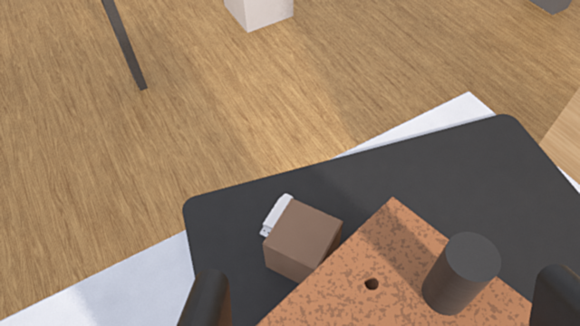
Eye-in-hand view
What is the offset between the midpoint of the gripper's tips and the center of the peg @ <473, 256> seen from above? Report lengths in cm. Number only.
7

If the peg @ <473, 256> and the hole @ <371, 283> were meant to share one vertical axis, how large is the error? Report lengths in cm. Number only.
4

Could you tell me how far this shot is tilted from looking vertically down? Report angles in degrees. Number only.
36

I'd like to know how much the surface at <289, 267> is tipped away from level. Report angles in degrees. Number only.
90

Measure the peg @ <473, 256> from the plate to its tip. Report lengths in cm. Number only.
4

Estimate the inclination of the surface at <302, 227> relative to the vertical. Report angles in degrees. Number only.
90

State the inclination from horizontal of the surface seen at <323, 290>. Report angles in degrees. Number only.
0

